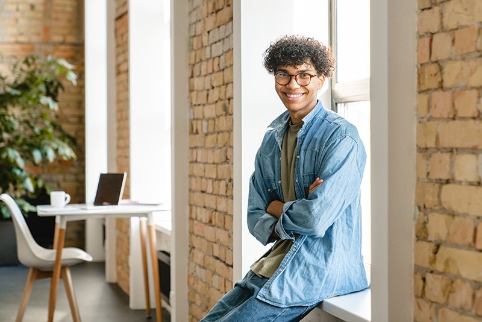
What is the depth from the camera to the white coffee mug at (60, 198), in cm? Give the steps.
Edge pixels: (50, 199), (70, 199)
True span across the view ≈ 14.8 cm
Span in the image = 70 - 50 = 20 px
Focal length ≈ 670 px
Distance from the camera = focal length · true span / span in the image = 670 · 14.8 / 20 = 495.8 cm
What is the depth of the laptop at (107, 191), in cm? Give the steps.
Edge pixels: (126, 172), (93, 206)
True span across the view ≈ 33.3 cm
Span in the image = √((126 - 93)² + (206 - 172)²) = 47 px
Distance from the camera = focal length · true span / span in the image = 670 · 33.3 / 47 = 474.7 cm
